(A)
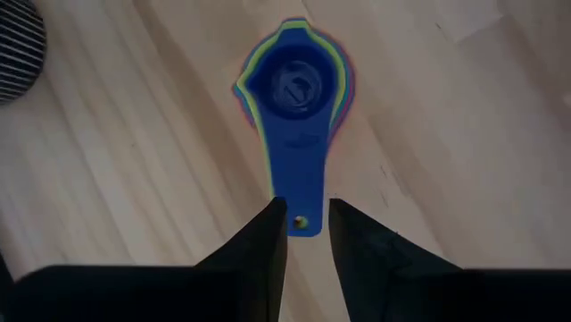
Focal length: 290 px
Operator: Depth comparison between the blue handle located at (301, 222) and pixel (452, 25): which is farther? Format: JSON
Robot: {"value": "pixel (452, 25)"}
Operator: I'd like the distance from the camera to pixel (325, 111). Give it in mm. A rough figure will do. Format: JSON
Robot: {"value_mm": 178}
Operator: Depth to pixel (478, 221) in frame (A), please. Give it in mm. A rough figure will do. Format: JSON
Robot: {"value_mm": 232}
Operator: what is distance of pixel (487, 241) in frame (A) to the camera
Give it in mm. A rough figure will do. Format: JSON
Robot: {"value_mm": 231}
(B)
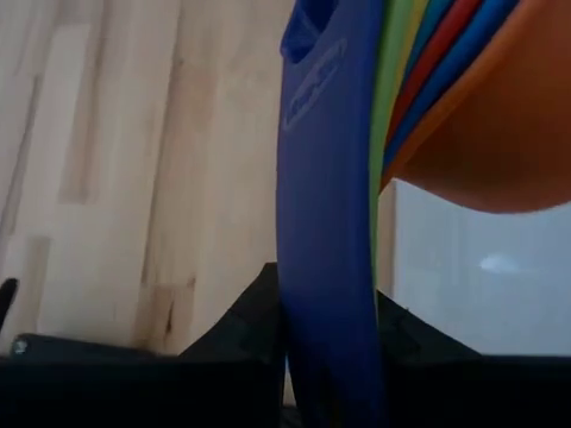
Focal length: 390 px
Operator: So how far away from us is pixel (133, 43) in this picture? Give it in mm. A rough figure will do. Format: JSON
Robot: {"value_mm": 339}
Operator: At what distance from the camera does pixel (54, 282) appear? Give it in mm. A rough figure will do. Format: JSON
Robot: {"value_mm": 312}
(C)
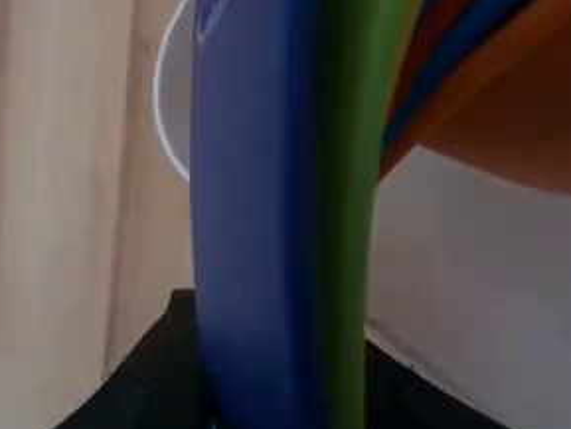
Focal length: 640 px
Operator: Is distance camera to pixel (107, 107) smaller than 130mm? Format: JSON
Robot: {"value": false}
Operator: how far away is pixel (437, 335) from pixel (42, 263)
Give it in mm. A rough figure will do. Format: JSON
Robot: {"value_mm": 153}
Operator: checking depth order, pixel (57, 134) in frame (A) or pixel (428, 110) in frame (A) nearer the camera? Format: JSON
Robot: {"value": "pixel (428, 110) in frame (A)"}
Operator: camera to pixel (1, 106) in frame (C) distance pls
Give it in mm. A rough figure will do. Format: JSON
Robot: {"value_mm": 259}
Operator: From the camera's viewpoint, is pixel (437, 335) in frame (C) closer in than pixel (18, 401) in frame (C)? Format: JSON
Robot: {"value": true}
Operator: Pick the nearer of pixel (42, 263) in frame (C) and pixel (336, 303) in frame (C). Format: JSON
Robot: {"value": "pixel (336, 303) in frame (C)"}
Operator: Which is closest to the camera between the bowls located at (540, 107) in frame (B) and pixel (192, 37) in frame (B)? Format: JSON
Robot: {"value": "bowls located at (540, 107) in frame (B)"}
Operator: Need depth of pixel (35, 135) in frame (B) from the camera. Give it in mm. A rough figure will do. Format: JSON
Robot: {"value_mm": 347}
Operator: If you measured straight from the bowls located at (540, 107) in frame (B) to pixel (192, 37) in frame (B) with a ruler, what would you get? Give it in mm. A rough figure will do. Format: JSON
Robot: {"value_mm": 305}
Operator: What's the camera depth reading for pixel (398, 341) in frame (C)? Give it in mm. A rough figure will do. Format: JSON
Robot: {"value_mm": 186}
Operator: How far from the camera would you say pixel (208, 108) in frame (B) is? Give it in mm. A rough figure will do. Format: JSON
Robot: {"value_mm": 308}
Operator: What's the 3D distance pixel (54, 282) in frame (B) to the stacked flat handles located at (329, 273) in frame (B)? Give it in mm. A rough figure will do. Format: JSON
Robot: {"value_mm": 319}
